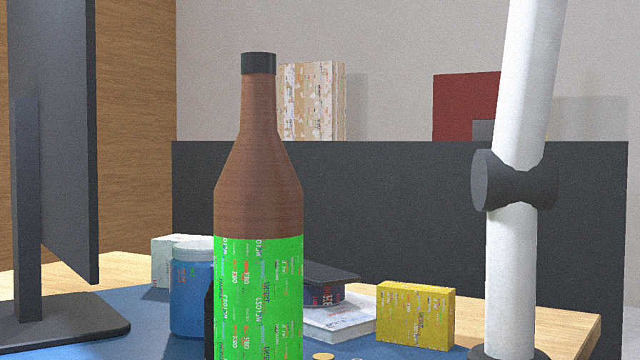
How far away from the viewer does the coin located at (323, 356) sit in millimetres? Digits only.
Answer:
663
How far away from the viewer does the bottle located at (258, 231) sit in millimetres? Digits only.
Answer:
498
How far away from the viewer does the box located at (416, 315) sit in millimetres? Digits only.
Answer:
700
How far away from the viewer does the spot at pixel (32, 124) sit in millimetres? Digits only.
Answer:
748
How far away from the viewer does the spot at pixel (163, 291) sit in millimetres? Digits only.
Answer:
965
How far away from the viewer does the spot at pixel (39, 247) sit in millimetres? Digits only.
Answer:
759
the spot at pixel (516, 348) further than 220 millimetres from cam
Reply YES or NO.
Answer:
YES.
